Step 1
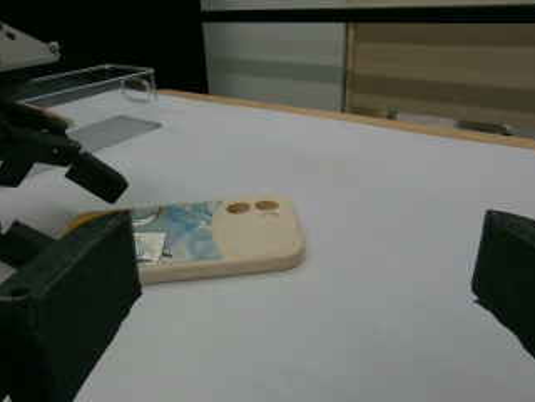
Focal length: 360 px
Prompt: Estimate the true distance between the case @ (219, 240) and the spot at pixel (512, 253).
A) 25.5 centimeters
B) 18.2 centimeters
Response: B)

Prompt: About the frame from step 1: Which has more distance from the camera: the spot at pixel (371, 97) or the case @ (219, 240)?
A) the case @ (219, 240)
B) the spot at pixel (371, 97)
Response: B)

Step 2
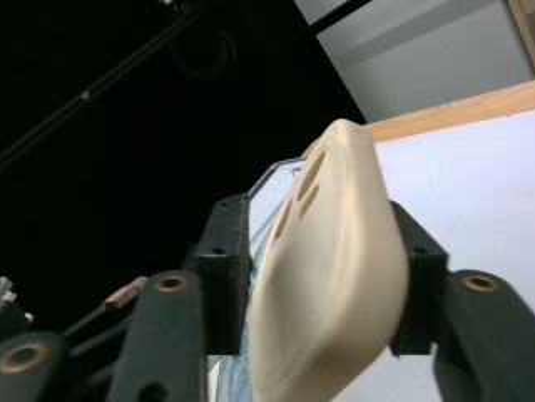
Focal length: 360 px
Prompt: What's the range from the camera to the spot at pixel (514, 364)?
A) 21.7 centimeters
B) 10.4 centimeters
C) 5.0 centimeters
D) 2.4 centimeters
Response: C)

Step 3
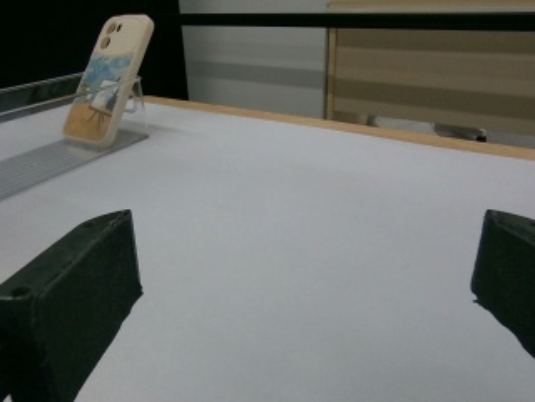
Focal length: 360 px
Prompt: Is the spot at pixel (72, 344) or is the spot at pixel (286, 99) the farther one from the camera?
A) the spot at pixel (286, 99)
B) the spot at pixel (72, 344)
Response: A)

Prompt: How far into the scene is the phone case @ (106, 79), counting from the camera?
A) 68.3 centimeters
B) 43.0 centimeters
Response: B)

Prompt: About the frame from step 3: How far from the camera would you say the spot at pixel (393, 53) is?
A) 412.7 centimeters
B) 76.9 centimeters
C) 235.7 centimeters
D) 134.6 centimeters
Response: D)

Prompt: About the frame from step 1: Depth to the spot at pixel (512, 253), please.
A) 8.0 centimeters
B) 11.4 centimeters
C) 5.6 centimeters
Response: A)

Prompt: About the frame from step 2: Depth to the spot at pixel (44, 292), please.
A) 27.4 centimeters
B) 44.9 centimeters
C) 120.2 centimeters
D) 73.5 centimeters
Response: C)

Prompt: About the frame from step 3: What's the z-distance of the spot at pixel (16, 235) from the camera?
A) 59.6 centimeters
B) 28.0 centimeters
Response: B)

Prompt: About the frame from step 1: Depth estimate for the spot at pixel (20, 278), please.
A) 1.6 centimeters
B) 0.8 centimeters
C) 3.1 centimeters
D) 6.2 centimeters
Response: D)

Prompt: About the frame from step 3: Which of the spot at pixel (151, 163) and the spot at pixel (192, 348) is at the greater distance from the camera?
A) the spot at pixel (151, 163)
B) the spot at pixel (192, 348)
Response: A)

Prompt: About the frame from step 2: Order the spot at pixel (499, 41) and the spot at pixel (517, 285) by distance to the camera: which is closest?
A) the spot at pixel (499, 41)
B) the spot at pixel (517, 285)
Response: B)

